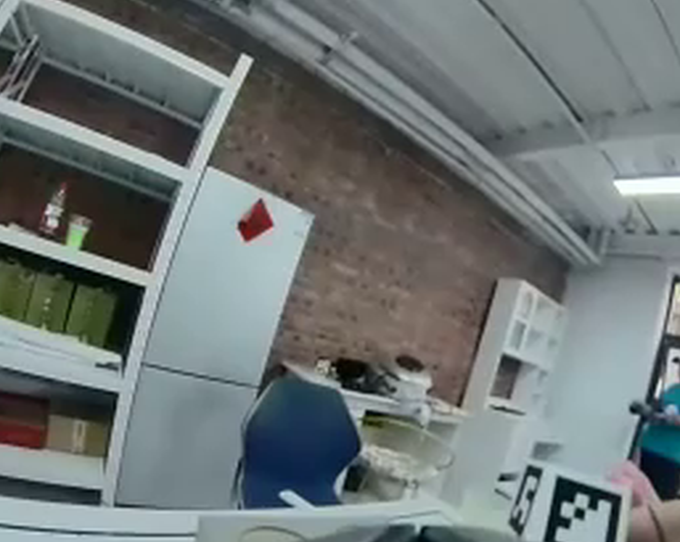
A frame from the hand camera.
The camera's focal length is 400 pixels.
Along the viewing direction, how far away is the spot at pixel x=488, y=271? Around 11.3 ft.
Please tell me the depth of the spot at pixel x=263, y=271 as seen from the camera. I'd say 5.9 ft.
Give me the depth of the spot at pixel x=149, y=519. The depth is 1.3 ft.
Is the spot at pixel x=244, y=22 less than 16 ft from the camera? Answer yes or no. yes
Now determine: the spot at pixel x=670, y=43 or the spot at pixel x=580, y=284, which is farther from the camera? The spot at pixel x=580, y=284 is deeper.
